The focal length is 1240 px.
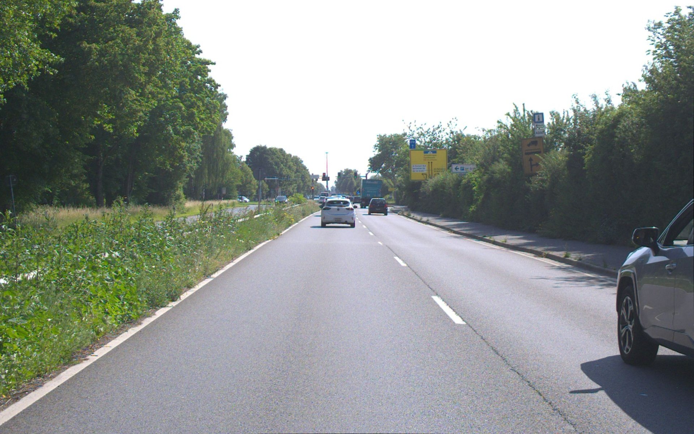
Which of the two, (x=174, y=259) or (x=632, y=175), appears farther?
(x=632, y=175)

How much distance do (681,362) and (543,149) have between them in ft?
137

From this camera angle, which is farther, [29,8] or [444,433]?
[29,8]

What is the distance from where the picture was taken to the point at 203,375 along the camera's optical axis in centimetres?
1038

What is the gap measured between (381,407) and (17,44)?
123 feet

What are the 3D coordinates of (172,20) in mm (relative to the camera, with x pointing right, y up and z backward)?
(-8195, 9097, -58968)

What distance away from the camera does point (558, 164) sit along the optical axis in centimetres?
4697

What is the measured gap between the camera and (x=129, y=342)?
12.6m

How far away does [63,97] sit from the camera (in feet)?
189

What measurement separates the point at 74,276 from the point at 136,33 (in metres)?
44.7

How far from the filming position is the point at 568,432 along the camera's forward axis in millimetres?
8038

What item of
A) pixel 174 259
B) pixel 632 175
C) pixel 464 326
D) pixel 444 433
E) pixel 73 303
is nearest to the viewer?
pixel 444 433

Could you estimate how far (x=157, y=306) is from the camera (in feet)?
51.7

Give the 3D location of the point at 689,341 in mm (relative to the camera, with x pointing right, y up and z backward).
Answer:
(2738, -1021, -9833)

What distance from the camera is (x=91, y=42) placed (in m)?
63.6

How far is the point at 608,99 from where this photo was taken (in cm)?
4218

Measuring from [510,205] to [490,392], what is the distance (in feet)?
165

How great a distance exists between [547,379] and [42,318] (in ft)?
13.9

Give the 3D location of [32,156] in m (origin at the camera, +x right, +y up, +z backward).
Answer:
(-14.98, 2.66, -59.46)

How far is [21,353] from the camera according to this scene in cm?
948

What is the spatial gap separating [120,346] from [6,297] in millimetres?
2604

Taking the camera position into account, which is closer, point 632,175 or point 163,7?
point 632,175

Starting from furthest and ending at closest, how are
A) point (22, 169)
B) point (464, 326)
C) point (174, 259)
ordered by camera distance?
point (22, 169) > point (174, 259) > point (464, 326)
